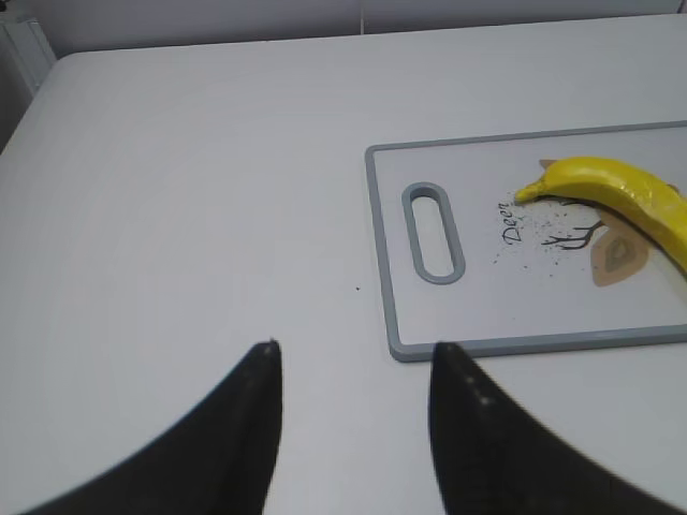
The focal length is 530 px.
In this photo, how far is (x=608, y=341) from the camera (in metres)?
0.361

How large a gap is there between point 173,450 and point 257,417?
2.0 centimetres

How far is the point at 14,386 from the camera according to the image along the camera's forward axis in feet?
1.207

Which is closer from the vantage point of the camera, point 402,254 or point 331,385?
point 331,385

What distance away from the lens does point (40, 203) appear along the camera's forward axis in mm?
487

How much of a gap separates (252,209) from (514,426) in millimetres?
402

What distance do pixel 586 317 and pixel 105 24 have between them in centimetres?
61.8

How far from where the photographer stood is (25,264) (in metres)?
0.440

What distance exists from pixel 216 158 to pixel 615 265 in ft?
1.186

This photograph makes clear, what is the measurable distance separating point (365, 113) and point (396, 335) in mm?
264

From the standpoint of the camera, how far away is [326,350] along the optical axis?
0.373 meters

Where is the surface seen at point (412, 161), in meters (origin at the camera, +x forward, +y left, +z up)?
(0.485, -0.061, 0.075)

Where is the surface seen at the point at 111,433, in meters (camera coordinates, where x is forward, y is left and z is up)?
(0.343, 0.152, -0.124)

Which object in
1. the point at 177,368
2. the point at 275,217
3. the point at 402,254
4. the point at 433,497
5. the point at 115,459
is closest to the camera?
the point at 433,497

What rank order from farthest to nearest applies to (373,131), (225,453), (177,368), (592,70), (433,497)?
1. (592,70)
2. (373,131)
3. (177,368)
4. (433,497)
5. (225,453)

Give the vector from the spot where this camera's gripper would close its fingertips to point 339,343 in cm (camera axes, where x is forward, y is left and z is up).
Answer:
(25.5, 0.7, -4.0)

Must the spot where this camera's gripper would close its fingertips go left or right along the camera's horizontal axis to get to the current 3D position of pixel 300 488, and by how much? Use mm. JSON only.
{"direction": "left", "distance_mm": 30}

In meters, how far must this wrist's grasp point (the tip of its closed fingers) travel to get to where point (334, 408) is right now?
0.238

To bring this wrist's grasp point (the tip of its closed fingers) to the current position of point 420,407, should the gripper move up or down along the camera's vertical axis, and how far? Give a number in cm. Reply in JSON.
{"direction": "down", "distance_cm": 7.4}

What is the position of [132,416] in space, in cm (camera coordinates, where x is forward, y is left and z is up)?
(35.0, 14.1, -11.5)

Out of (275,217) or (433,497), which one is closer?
(433,497)

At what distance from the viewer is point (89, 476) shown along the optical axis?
0.326 m

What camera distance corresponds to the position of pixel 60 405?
1.173 ft

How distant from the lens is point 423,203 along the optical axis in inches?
17.87

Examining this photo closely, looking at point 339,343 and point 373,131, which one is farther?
point 373,131

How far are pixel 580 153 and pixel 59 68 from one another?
0.593 meters

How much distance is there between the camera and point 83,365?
37.6cm
